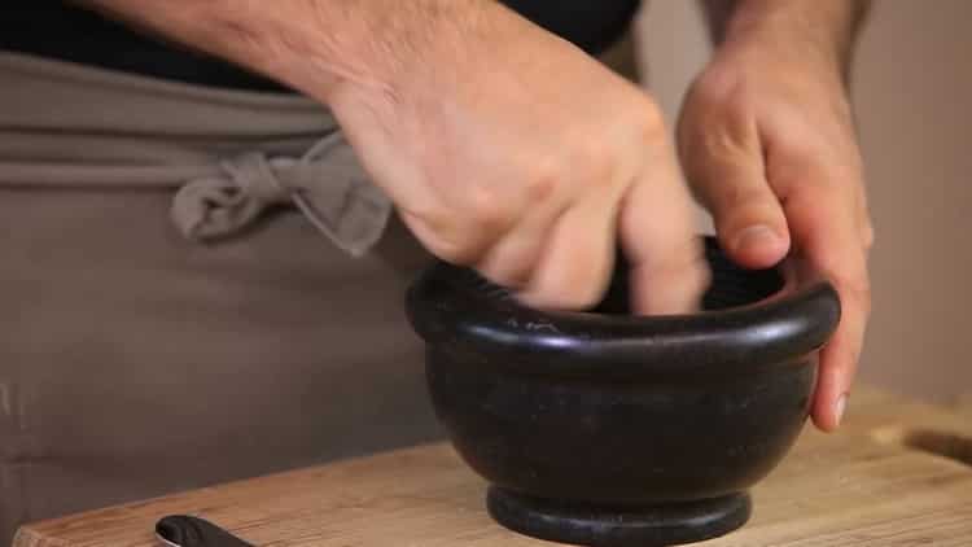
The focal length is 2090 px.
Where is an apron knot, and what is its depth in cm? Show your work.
Pixel: (285, 184)
Endpoints: (174, 200), (384, 195)
Size in pixels = √((384 - 174)² + (200 - 195)²) = 210 px
Physical size ≈ 9.5 cm
Distance = focal length · physical size / size in pixels = 2090 · 9.5 / 210 = 94.5 cm
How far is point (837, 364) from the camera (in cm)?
85.8
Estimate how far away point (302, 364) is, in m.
0.96
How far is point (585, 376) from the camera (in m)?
0.75
